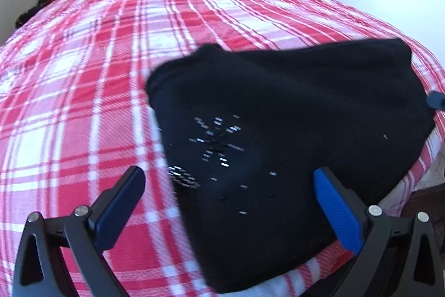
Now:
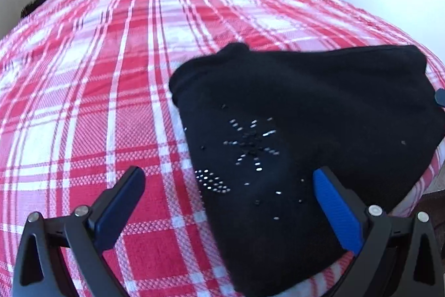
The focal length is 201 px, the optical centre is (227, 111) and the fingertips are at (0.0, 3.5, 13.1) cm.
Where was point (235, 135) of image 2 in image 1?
[201, 132]
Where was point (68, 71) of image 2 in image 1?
[58, 79]
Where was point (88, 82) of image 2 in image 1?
[76, 89]
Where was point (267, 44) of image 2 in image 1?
[247, 45]
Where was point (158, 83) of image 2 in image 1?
[139, 88]
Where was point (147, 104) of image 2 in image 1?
[128, 108]
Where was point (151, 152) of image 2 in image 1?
[129, 152]
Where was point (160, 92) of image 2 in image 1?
[140, 96]
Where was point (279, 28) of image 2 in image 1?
[261, 29]
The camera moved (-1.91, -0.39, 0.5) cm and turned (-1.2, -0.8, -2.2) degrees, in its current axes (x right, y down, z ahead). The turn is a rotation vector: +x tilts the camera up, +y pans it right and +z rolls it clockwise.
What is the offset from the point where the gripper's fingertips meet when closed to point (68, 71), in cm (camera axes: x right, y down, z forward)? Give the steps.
Match in image 1: (58, 79)
Lens distortion: too large to triangulate
Estimated depth ≈ 19.8 cm
Right of the camera ≈ -20.7 cm
Down from the camera ≈ -5.2 cm
Offset = (right, down, depth) - fingertips = (-20.7, -5.2, 19.8) - (0.0, 3.5, 13.1) = (-20.7, -8.7, 6.7) cm
Would closing now pinch that exact spot? no
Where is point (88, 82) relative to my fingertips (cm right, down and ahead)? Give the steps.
Match in image 1: (76, 89)
Lens distortion: too large to triangulate
Estimated depth ≈ 18.5 cm
Right of the camera ≈ -15.6 cm
Down from the camera ≈ -3.2 cm
Offset = (right, down, depth) - fingertips = (-15.6, -3.2, 18.5) - (0.0, 3.5, 13.1) = (-15.6, -6.7, 5.4) cm
Would closing now pinch that exact spot? no
